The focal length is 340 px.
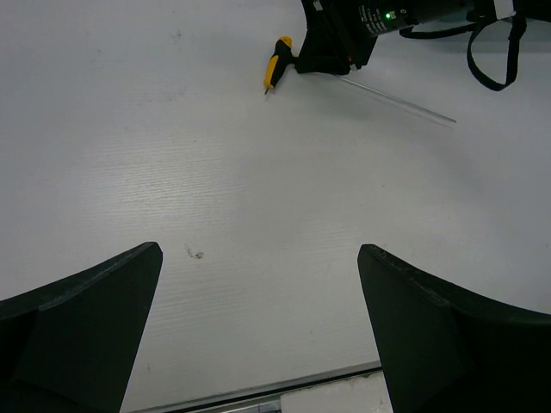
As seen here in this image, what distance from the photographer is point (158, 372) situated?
1.051ft

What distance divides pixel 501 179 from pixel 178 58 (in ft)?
1.441

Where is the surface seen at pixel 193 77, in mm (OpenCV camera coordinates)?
(-94, -161, 400)

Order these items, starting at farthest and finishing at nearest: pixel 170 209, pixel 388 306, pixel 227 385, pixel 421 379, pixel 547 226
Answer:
pixel 547 226
pixel 170 209
pixel 227 385
pixel 388 306
pixel 421 379

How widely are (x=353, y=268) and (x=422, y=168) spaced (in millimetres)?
161

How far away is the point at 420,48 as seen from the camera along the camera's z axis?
1.532 ft

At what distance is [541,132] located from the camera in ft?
1.528

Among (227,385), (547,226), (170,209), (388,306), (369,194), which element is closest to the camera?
(388,306)

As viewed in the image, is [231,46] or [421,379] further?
[231,46]

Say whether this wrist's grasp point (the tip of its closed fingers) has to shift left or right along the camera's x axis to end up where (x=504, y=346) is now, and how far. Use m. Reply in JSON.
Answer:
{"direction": "right", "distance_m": 0.046}

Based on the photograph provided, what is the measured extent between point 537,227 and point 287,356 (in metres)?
0.360

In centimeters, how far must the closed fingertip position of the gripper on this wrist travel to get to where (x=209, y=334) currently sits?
22.2

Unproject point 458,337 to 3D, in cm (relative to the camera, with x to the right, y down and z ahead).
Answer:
(4.0, 2.7, 7.1)

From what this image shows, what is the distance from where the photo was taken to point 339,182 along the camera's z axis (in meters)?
0.398

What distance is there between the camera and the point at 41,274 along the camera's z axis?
32.4 cm

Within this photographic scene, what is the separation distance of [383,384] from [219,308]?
7.44 inches

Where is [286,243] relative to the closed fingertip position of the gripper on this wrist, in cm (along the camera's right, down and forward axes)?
(2.1, 1.8, 22.1)

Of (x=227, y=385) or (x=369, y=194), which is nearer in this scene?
(x=227, y=385)

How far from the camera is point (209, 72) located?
15.95 inches

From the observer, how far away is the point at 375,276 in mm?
127

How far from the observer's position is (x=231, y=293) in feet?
1.144

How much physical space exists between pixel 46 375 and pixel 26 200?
0.333 metres

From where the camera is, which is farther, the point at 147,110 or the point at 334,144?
the point at 334,144

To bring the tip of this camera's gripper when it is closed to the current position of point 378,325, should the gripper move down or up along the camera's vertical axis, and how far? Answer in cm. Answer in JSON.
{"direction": "down", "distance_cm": 2.5}

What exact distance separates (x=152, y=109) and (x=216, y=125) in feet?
0.243

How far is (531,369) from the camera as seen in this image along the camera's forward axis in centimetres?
5.5

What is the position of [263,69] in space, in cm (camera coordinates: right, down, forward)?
(-1.0, -17.8, 41.9)
